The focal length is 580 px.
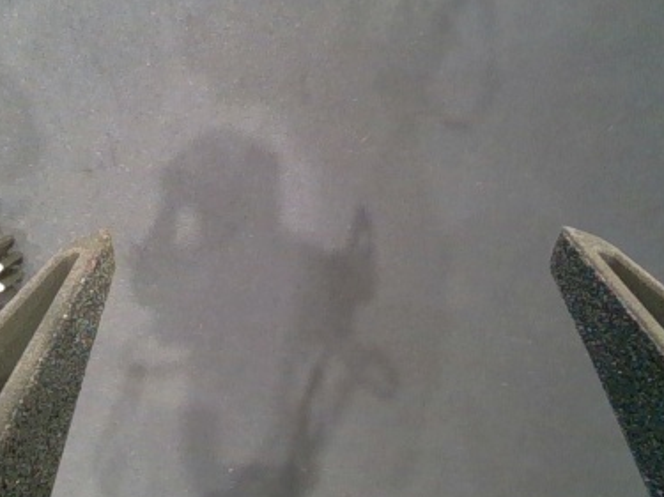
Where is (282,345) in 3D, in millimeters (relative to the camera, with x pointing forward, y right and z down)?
(326, -29, 56)

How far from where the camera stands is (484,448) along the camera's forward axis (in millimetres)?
364

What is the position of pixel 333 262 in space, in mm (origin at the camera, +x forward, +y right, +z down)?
(323, 0, 8)

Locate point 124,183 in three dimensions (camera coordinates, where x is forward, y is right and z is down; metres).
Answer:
(0.293, -0.109, -0.034)

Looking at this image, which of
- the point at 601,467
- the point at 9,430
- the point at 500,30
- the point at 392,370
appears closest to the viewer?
the point at 9,430

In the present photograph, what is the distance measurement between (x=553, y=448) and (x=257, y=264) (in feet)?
0.737

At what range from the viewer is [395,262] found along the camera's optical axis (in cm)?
33.0

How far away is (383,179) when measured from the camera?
320 mm

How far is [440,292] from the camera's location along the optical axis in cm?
33.9

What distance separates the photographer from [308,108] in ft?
1.003

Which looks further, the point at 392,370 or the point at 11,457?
the point at 392,370

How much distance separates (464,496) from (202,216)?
24.1 cm

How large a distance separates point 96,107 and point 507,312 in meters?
0.256

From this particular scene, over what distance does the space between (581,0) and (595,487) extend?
29.8cm

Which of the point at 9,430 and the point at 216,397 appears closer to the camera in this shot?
the point at 9,430

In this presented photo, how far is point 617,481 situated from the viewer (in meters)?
0.388

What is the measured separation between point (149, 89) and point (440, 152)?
15.8cm

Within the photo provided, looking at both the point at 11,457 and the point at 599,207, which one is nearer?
the point at 11,457

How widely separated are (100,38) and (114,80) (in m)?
0.021

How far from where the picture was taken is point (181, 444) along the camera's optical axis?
0.324 m

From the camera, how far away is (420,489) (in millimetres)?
360

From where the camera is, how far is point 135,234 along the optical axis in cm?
29.9

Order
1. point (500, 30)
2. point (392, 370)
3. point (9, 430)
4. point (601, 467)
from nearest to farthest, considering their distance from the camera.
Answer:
point (9, 430) < point (500, 30) < point (392, 370) < point (601, 467)
